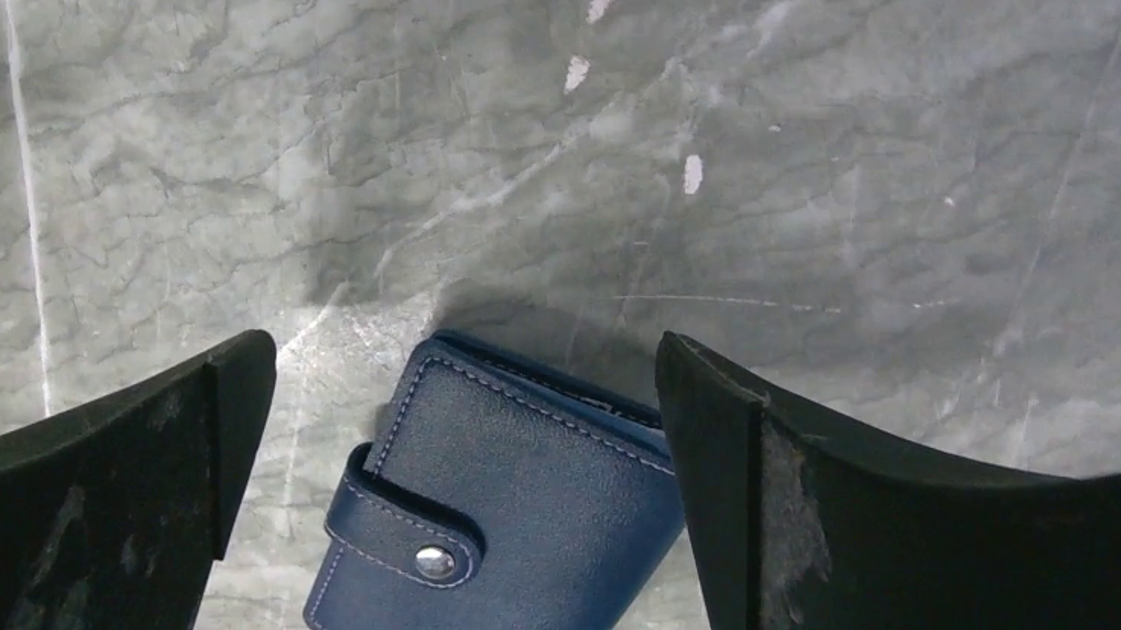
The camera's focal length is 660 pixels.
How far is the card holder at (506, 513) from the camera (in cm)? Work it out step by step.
Actual span ≈ 7.7 cm
Edge pixels: (347, 465), (644, 582)
Span in pixels = √((644 - 347)² + (582 - 465)²) = 319 px
Distance from the camera = focal length · actual span / span in pixels = 660 · 7.7 / 319 = 15.9 cm
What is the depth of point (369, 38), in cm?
13.6
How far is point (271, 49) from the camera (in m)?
0.140
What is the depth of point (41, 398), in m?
0.191
